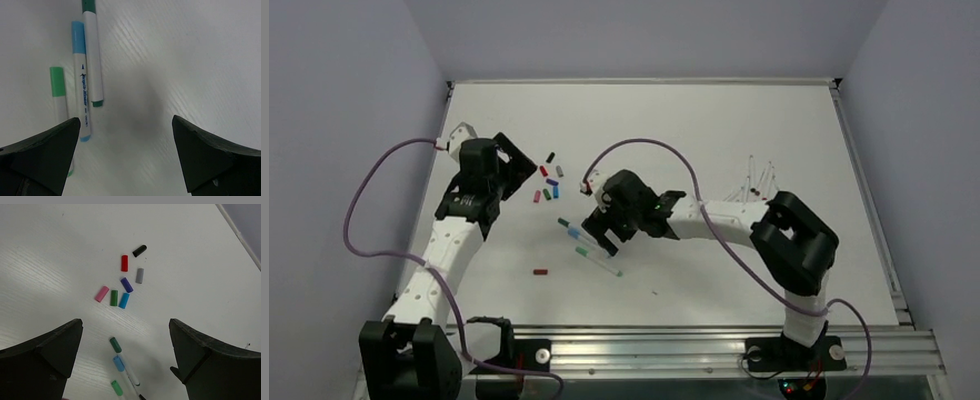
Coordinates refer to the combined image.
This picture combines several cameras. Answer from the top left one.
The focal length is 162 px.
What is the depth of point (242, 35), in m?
0.16
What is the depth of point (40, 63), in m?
0.17
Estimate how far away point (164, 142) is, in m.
0.18
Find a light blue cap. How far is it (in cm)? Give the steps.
Location: (78, 36)
Opposite edges: (77, 21), (79, 53)
Apparent span = sqrt((79 - 77)**2 + (53 - 21)**2) = 32 px
True span ~ 3.1 cm
Depth = focal length * true span / apparent span = 162 * 3.1 / 32 = 15.7 cm
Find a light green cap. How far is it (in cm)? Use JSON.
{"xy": [57, 81], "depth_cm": 16.5}
